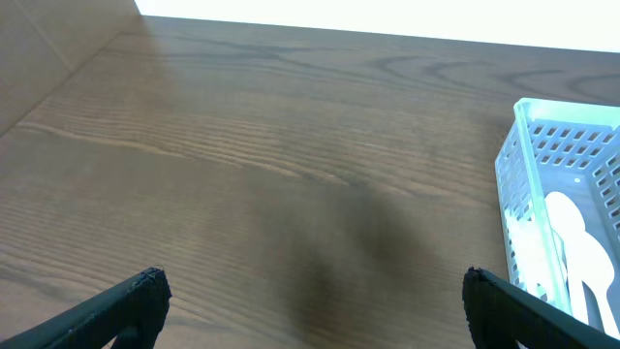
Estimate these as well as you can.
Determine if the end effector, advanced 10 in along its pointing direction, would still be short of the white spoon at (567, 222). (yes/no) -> No
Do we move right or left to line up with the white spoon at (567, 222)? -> Right
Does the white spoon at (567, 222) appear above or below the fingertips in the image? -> Above
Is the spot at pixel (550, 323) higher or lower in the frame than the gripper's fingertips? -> Lower
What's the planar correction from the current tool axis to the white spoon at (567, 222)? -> Right by 10.7 in; down by 4.7 in
